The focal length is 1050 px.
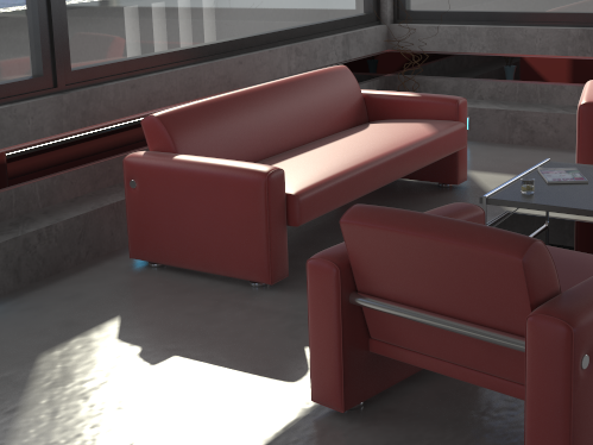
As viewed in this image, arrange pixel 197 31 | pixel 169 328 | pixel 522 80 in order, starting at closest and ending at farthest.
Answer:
pixel 169 328
pixel 197 31
pixel 522 80

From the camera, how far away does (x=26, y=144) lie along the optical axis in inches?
246

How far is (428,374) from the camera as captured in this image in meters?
4.67

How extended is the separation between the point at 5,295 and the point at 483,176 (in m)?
3.83

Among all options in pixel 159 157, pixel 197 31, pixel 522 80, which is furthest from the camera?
pixel 522 80

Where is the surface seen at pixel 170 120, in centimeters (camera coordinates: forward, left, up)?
(616, 74, 60)

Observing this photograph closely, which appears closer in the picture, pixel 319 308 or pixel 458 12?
pixel 319 308

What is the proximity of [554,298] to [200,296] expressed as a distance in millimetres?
2505

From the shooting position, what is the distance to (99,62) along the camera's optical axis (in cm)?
688

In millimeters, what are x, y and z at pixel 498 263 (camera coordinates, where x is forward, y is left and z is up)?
(3579, -677, -135)

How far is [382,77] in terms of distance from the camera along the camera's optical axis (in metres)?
9.90

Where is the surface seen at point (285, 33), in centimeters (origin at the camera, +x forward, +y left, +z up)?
(860, 9, 155)

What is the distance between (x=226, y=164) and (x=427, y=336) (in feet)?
6.70

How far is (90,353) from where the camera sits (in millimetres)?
5003

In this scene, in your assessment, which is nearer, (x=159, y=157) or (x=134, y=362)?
(x=134, y=362)

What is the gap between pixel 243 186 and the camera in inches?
222

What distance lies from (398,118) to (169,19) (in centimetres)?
183

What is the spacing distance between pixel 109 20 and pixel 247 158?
1357mm

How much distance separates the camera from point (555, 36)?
9.04m

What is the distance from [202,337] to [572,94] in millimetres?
5132

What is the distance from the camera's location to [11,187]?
6193mm

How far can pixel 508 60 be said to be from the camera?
933 centimetres

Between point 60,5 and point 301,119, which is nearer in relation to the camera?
point 60,5
